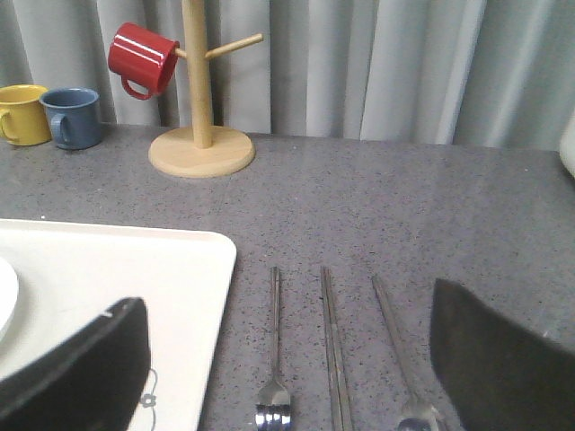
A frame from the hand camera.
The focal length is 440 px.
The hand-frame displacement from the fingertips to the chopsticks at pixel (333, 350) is 0.035 meters right, 0.167 meters down and 0.200 meters forward.
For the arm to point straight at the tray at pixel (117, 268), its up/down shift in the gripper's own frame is 0.136 meters down.
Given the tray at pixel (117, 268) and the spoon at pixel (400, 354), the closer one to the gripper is the spoon.
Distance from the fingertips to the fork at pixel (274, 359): 0.251 meters.
